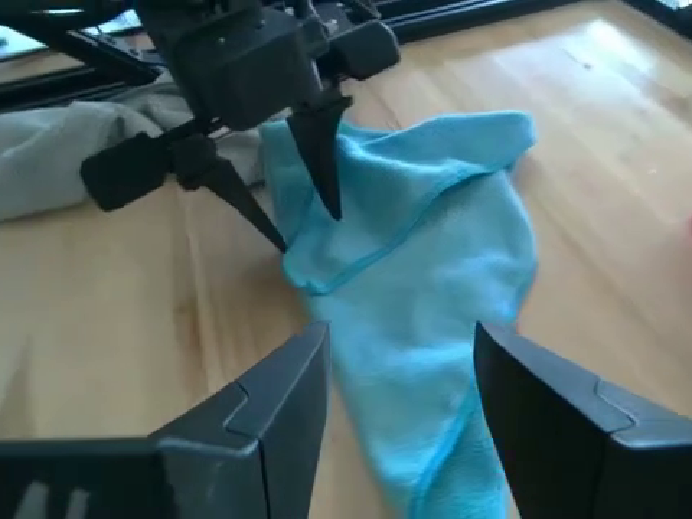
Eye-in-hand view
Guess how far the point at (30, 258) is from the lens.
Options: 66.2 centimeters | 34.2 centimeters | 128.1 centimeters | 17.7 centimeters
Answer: 34.2 centimeters
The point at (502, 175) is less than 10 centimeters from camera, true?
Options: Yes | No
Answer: No
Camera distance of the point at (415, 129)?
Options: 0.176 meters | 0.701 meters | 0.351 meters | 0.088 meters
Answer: 0.351 meters
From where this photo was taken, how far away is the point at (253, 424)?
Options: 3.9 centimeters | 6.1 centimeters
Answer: 6.1 centimeters
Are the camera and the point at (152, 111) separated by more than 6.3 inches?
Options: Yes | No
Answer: Yes
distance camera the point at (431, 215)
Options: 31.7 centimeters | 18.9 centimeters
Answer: 31.7 centimeters
